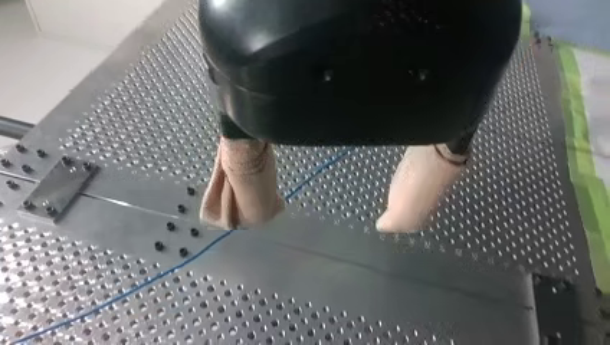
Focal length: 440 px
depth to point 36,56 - 179 centimeters
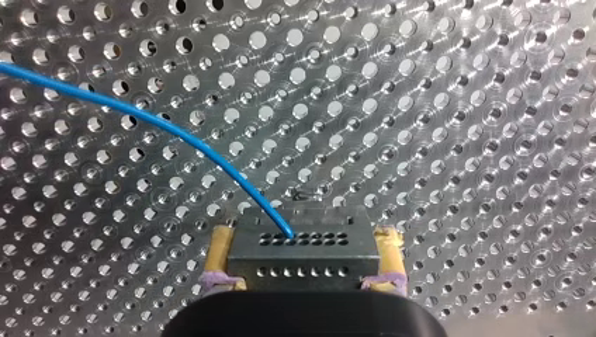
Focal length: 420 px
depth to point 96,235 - 28 centimeters
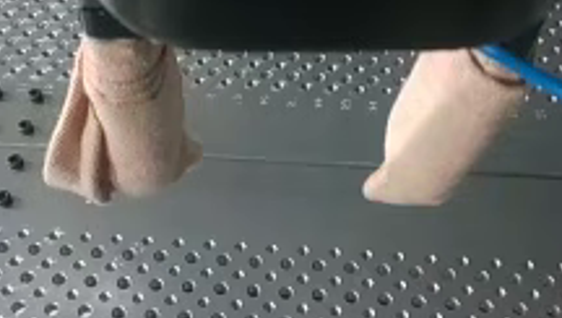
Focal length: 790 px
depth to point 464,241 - 51 centimeters
